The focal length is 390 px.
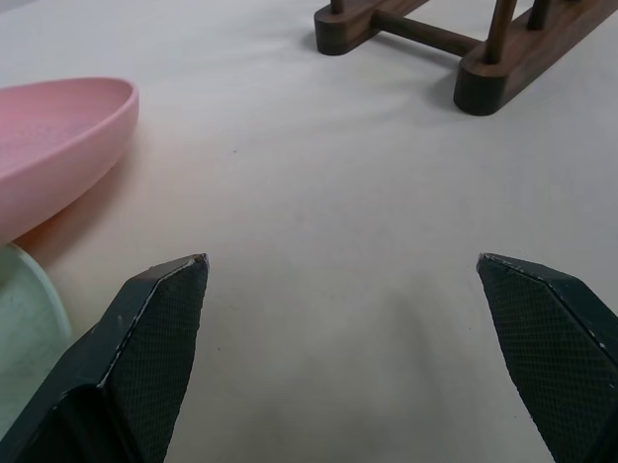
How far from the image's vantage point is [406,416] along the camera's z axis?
0.330 feet

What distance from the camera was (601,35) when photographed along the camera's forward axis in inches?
8.26

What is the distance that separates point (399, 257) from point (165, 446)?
91 millimetres

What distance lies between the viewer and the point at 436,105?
186 millimetres

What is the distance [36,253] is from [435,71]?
20.4cm

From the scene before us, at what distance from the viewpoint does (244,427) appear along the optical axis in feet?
0.322

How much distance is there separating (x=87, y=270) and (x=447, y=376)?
0.128 m

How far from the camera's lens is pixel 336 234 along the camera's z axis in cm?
14.4

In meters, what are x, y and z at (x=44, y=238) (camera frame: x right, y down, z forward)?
(-0.109, 0.003, 0.158)

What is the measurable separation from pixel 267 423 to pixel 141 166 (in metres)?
0.131

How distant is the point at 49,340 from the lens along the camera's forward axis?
0.383 feet

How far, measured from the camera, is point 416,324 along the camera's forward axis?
0.117 m

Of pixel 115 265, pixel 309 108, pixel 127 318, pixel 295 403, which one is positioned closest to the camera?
pixel 127 318

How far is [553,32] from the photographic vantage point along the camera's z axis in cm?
18.3

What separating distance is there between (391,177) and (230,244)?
69 millimetres

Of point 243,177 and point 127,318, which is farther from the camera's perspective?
point 243,177

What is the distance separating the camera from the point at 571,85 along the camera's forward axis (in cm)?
18.5

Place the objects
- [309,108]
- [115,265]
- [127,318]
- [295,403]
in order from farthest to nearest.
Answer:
1. [309,108]
2. [115,265]
3. [295,403]
4. [127,318]

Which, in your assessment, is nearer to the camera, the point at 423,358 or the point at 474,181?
the point at 423,358

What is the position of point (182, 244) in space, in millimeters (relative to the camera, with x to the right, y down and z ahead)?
(-48, 5, 147)

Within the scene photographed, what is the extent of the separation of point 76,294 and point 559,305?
0.144 metres

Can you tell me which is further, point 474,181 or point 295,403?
point 474,181

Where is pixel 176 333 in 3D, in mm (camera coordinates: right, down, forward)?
(-26, 21, 78)
